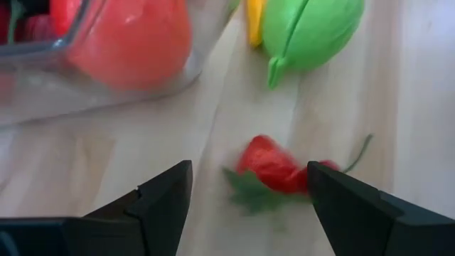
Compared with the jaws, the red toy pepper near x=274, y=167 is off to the right.
